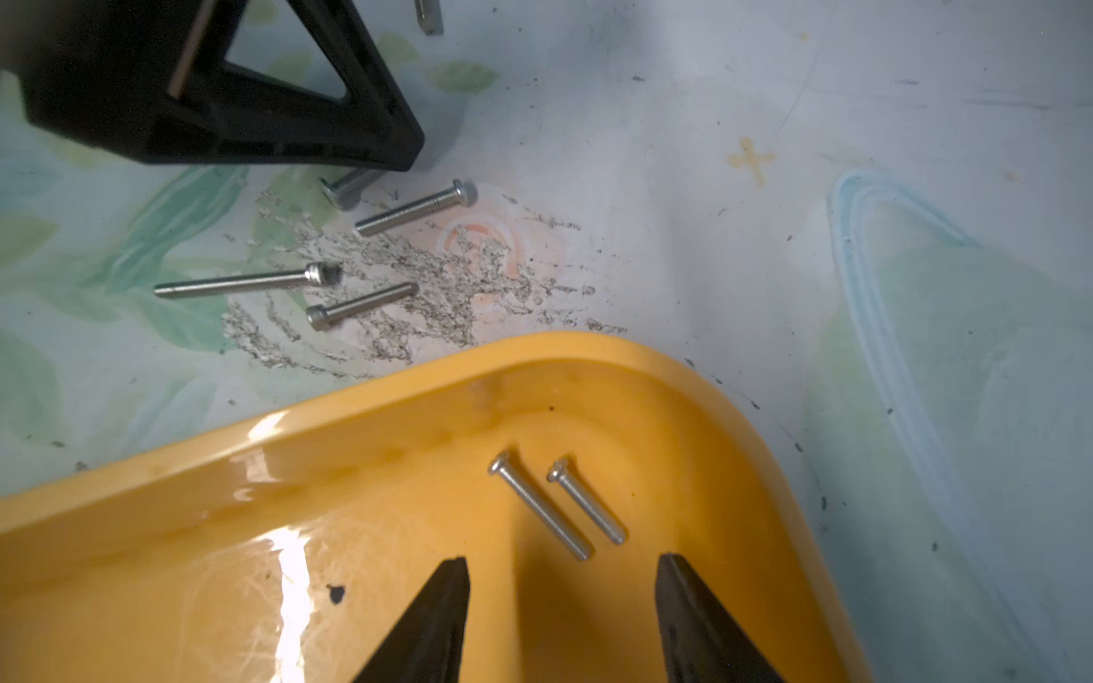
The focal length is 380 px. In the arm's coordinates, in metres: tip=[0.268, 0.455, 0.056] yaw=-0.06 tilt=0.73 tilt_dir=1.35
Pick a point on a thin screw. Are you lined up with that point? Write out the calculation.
Thin screw: pixel (502, 468)
Where the gripper would land, going straight down: (538, 541)
Gap right in the picture: about -0.013 m
Gap up in the picture: about 0.023 m
Picture right, in the arm's axes = (cos(yaw), sin(yaw)) = (cos(-0.06), sin(-0.06)) = (0.998, -0.060)
Picture up, in the arm's axes = (-sin(yaw), cos(yaw)) = (0.060, 0.998)
Move = gap right * picture right + gap up * picture up = -0.013 * (0.998, -0.060) + 0.023 * (0.060, 0.998) = (-0.012, 0.024) m
Target = tip + move = (0.268, 0.455) + (-0.012, 0.024) = (0.256, 0.479) m
Length of the move = sqrt((-0.012)^2 + 0.024^2) = 0.027 m
Lined up (within 0.02 m)? 0.027 >= 0.02, so no
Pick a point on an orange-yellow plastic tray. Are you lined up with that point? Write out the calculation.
Orange-yellow plastic tray: pixel (172, 560)
Where the gripper would land, going straight down: (538, 541)
Gap right in the picture: about -0.114 m
Gap up in the picture: about -0.004 m
Picture right, in the arm's axes = (cos(yaw), sin(yaw)) = (cos(-0.06), sin(-0.06)) = (0.998, -0.060)
Picture up, in the arm's axes = (-sin(yaw), cos(yaw)) = (0.060, 0.998)
Move = gap right * picture right + gap up * picture up = -0.114 * (0.998, -0.060) + (-0.004) * (0.060, 0.998) = (-0.114, 0.003) m
Target = tip + move = (0.268, 0.455) + (-0.114, 0.003) = (0.154, 0.458) m
Length of the move = sqrt((-0.114)^2 + 0.003^2) = 0.114 m
Lined up (within 0.02 m)? 0.114 >= 0.02, so no
